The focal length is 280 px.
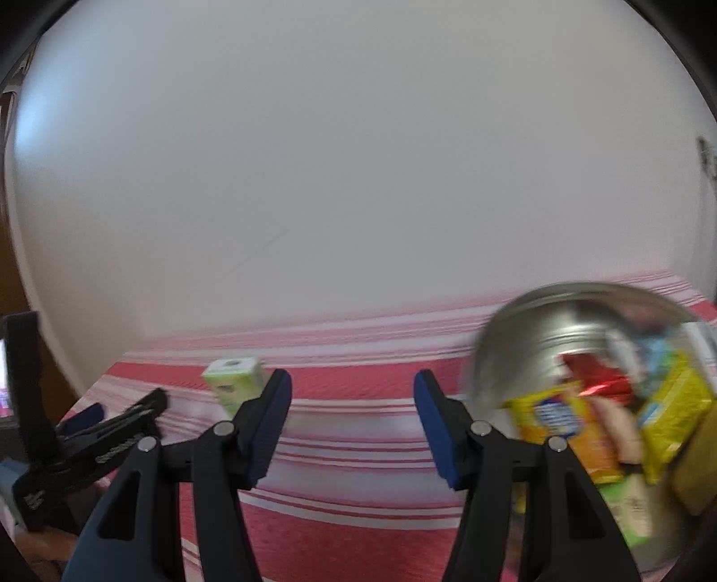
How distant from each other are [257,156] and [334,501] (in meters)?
0.41

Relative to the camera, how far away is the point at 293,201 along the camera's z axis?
365mm

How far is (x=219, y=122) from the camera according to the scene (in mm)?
317

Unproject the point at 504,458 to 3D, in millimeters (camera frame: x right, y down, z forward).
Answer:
(43, 42, 59)

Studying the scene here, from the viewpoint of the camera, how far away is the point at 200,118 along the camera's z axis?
1.032ft

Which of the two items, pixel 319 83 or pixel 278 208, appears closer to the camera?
pixel 319 83

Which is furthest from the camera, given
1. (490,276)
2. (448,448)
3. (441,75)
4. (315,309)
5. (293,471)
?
(315,309)

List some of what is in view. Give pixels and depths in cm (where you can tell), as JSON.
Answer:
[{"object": "yellow-orange snack packet", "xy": [564, 421]}, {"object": "yellow box", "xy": [672, 408]}, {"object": "metal bowl", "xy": [537, 331], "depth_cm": 22.7}, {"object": "wall socket", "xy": [705, 156]}]

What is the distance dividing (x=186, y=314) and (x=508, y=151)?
638 mm

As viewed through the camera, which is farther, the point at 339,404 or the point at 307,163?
the point at 307,163

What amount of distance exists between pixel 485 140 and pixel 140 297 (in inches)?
29.04

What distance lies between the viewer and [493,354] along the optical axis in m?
0.22

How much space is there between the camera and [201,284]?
1.532ft

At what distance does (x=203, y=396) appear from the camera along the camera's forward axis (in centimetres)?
30.3

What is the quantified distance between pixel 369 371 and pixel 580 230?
1.217 ft

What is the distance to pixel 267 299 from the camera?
1.493 ft

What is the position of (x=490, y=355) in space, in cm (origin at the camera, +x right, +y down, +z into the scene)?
(12.1, 4.3, 21.4)

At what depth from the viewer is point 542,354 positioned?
21.7cm
